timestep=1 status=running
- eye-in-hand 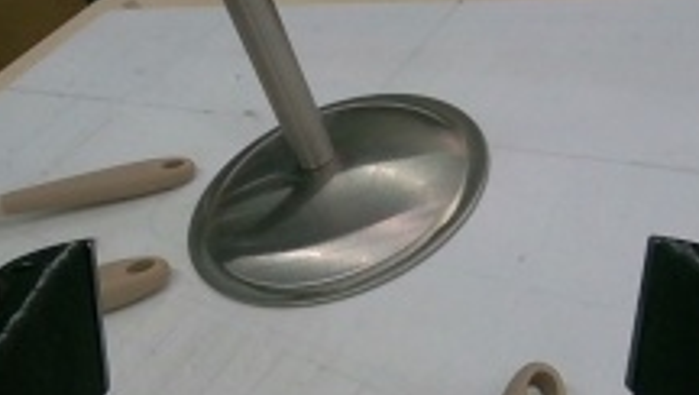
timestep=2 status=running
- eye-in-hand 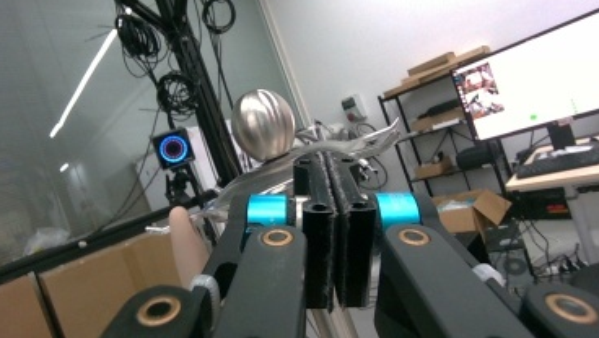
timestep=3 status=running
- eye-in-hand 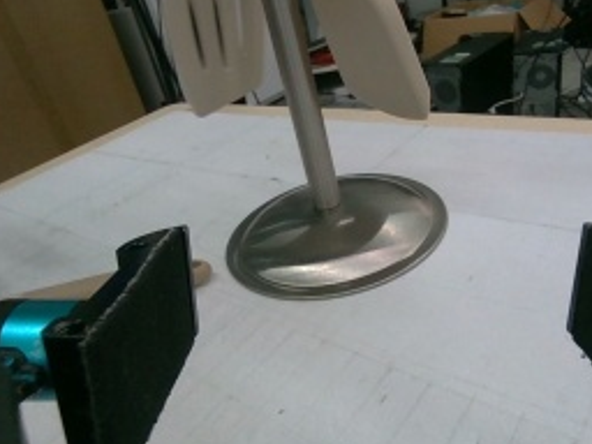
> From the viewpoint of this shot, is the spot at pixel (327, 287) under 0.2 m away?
No
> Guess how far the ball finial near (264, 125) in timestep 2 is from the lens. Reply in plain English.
It's 0.170 m away.
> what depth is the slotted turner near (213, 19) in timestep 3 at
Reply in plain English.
Roughly 0.270 m from the viewpoint.
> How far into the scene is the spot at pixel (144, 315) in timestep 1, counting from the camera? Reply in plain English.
I'd say 0.311 m.
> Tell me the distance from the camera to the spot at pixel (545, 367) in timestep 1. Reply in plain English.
It's roughly 0.212 m from the lens.
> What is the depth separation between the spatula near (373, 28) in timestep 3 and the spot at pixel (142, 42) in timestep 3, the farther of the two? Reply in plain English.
That's about 1.856 m.
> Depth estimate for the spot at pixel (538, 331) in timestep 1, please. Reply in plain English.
Its depth is about 0.241 m.
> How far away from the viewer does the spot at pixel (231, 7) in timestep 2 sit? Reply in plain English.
It's roughly 1.314 m from the lens.
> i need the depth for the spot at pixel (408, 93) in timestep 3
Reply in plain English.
The spot at pixel (408, 93) in timestep 3 sits about 0.253 m away.
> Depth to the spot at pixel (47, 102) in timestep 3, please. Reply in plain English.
The depth is 1.951 m.
